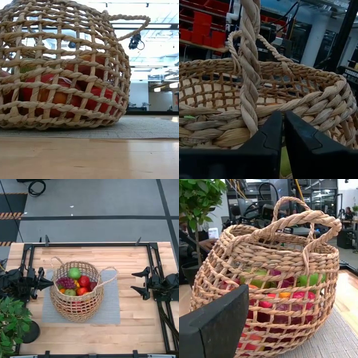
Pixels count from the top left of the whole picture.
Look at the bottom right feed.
the basket seen at column 277, row 281 forward offset from the gripper tips along the tool axis = 15.1 centimetres
the basket seen at column 277, row 281 L/R of the gripper = left
